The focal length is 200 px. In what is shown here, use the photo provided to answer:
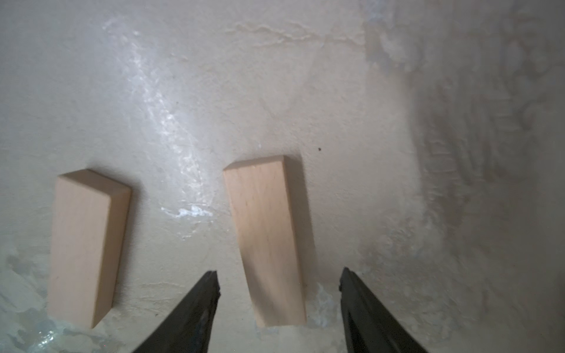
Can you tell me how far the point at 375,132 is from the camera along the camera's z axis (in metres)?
0.103

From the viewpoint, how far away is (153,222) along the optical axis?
0.394ft

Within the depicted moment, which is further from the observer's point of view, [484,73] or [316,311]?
[316,311]

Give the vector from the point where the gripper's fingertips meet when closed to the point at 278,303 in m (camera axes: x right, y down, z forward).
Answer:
(-0.001, 0.017, 0.017)

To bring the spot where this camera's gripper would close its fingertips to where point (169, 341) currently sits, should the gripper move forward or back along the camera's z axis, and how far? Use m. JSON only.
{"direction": "back", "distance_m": 0.036}

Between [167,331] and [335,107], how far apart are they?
4.25 inches

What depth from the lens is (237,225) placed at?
102 mm

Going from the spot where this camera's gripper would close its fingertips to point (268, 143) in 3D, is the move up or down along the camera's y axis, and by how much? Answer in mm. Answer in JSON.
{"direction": "up", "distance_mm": 66}

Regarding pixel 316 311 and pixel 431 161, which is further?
pixel 316 311

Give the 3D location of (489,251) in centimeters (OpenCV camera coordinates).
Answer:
(12.5, 4.3, 11.7)

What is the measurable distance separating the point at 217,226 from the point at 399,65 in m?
0.126

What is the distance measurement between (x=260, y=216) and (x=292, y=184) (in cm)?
2.5

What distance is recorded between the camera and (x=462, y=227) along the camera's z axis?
11.4 cm

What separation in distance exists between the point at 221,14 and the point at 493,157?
154mm

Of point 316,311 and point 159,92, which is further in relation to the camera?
point 316,311

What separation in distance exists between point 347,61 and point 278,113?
40 millimetres

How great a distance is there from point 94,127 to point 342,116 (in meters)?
0.133

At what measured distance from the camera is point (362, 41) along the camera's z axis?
9.4 centimetres

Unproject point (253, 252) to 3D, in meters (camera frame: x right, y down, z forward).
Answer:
(-0.014, 0.039, 0.106)

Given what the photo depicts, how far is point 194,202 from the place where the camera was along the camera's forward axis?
0.380ft

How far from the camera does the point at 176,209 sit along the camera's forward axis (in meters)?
0.117

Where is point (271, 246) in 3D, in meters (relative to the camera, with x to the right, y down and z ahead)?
(-0.004, 0.035, 0.104)

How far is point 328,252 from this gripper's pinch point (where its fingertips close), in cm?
4.0

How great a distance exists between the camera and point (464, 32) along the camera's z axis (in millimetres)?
92

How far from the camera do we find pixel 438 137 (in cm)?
10.3
